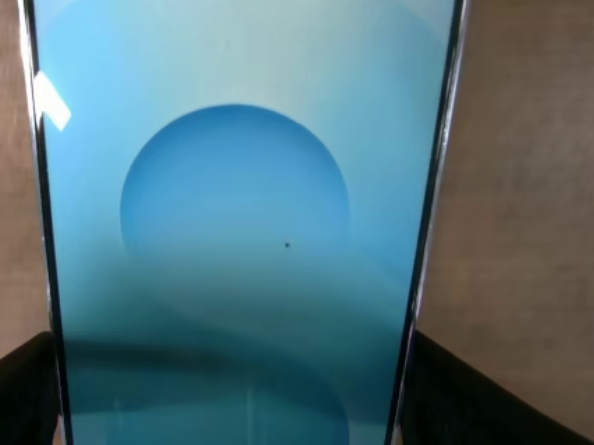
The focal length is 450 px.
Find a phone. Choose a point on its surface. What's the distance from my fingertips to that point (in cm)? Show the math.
Where the fingertips would meet: pixel (225, 355), depth ≈ 9.5 cm
Phone: pixel (244, 67), depth ≈ 7.0 cm
Forward = object depth - fingertip depth = 7.0 - 9.5 = -2.5 cm
Right of the fingertips ≈ 0.3 cm
Down from the fingertips ≈ -5.4 cm
Distance = √(forward² + right² + down²) = √((-2.5)² + 0.3² + (-5.4)²) = 6.0 cm
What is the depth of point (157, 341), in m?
0.084
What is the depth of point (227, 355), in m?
0.085
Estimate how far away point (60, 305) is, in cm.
8.2
